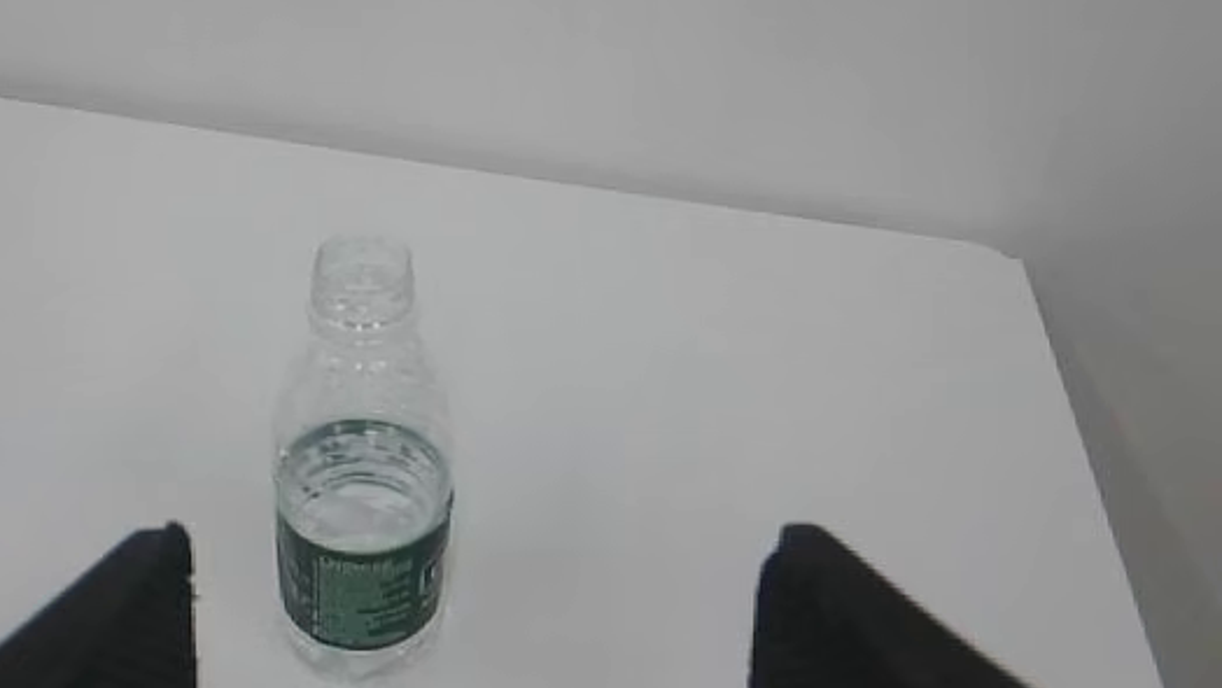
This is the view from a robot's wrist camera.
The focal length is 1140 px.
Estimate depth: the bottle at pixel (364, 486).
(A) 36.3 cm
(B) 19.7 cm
(A)
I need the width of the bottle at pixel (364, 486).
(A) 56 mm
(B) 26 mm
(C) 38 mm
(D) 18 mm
(A)
